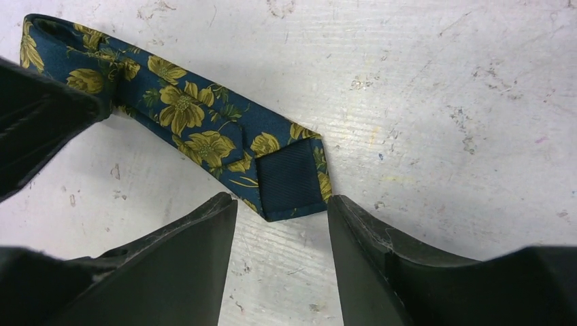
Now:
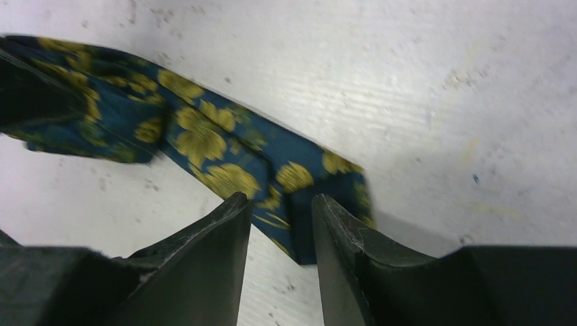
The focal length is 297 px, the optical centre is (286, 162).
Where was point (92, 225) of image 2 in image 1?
[62, 241]
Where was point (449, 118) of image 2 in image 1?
[357, 112]
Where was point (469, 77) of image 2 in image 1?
[367, 81]
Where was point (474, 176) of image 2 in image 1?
[379, 154]
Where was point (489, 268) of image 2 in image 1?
on the gripper
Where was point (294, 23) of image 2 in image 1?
[236, 49]
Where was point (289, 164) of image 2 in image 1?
moved
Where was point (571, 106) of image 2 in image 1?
[436, 96]
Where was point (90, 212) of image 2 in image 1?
[60, 228]
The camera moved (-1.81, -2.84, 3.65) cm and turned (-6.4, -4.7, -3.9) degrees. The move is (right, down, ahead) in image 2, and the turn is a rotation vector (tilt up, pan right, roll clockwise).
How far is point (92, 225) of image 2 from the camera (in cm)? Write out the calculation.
Same point in image 1: (62, 241)
Lens distortion: small
Corrected for the turn = (62, 241) rotated by (6.4, 4.7, 3.9) degrees = (99, 190)
Disparity in y = 190 - 225 = -35 px
Pixels from centre = 190 - 162 = 28 px
Depth = (focal length * move down - pixels from centre * move ahead) / disparity = (297 * (-2.84) - 28 * 3.65) / (-35) = (-843.48 - 102.2) / (-35) = -945.68 / (-35) = 27.0 cm
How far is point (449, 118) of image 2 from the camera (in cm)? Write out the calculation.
Same point in image 1: (357, 112)
Lens distortion: small
Corrected for the turn = (357, 112) rotated by (6.4, 4.7, 3.9) degrees = (390, 82)
Disparity in x = 390 - 449 = -59 px
Pixels from centre = 390 - 286 = 104 px
Depth = (focal length * move right - pixels from centre * move ahead) / disparity = (297 * (-1.81) - 104 * 3.65) / (-59) = (-537.57 - 379.6) / (-59) = -917.17 / (-59) = 15.5 cm
